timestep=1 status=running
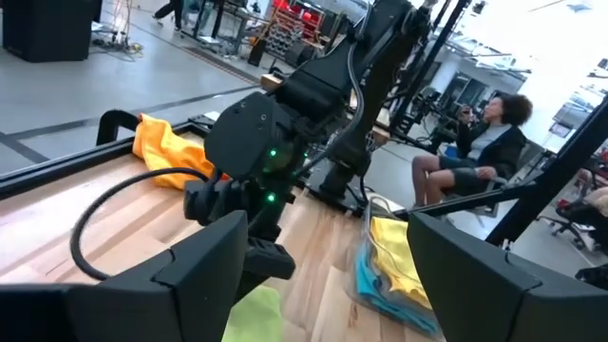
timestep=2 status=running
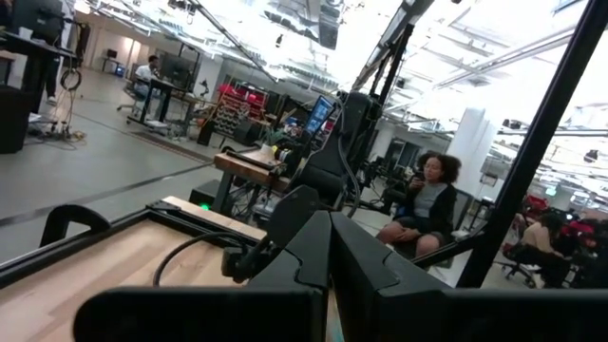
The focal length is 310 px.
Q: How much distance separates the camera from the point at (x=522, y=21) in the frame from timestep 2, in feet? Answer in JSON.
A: {"estimate_ft": 10.5}
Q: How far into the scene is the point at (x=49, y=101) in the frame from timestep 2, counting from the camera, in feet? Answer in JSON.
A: {"estimate_ft": 11.8}
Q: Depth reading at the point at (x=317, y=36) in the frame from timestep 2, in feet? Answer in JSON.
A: {"estimate_ft": 15.8}
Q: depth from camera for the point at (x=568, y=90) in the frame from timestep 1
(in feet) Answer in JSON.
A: {"estimate_ft": 13.3}
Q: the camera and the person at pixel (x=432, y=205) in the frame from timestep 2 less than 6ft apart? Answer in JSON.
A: {"estimate": false}
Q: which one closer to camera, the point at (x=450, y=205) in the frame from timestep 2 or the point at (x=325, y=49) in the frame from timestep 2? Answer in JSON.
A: {"estimate": "point at (x=450, y=205) in the frame from timestep 2"}
